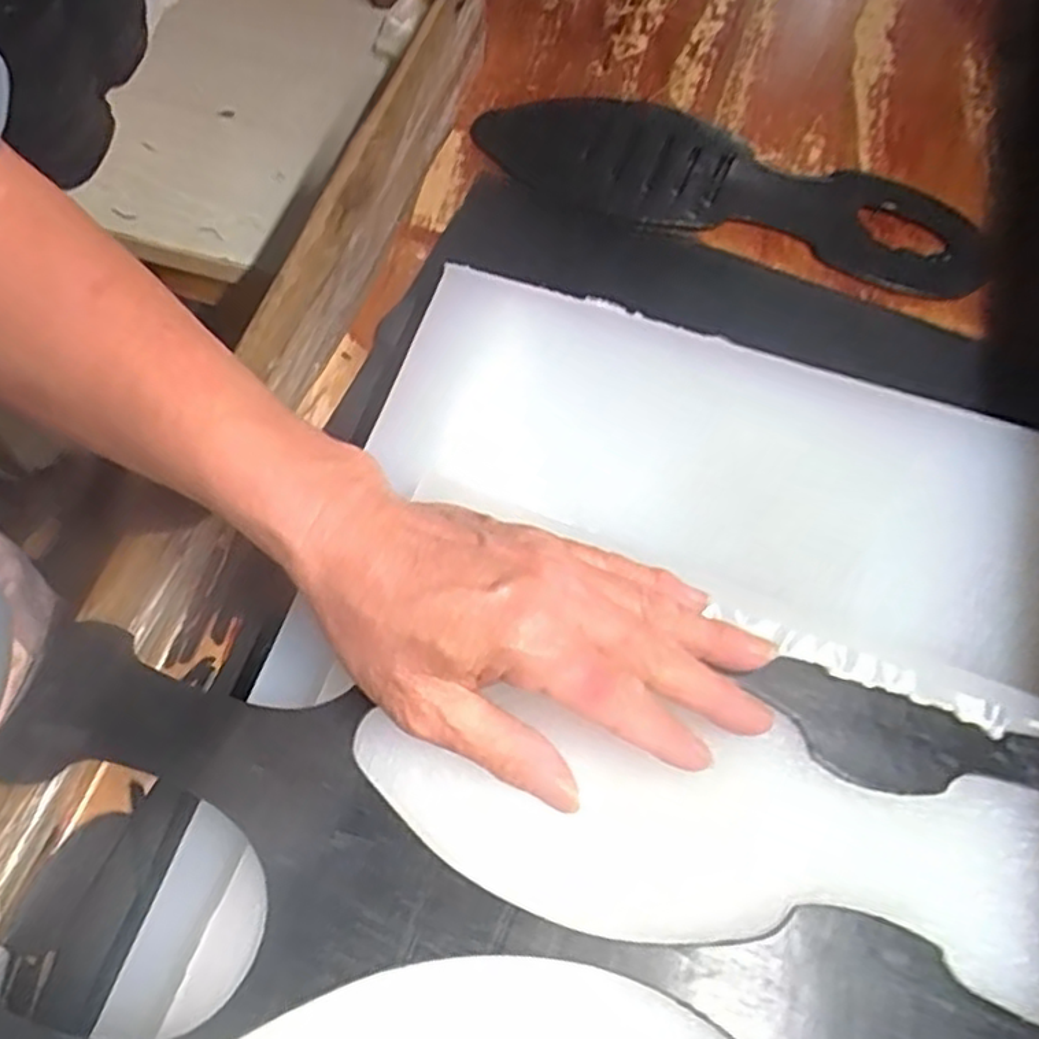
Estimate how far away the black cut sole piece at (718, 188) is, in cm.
49.1
